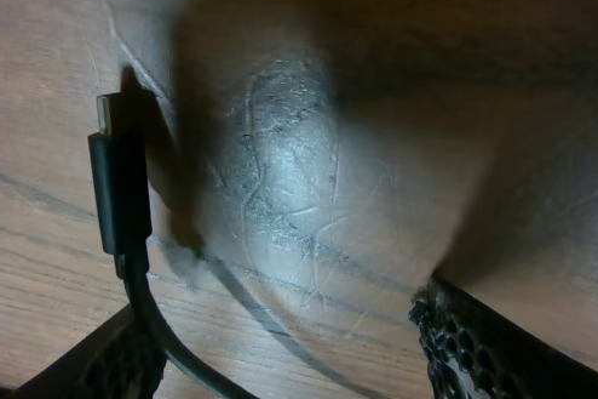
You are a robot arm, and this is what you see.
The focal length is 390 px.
- the charger at pixel (121, 193) left-right offset: 3 cm to the left
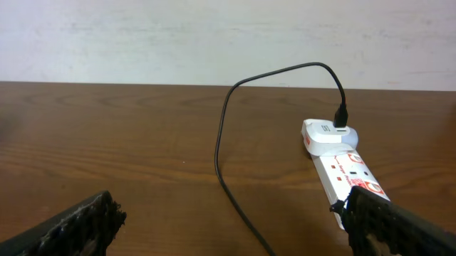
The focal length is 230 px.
- the socket at pixel (343, 160) left-right offset: 16 cm to the right
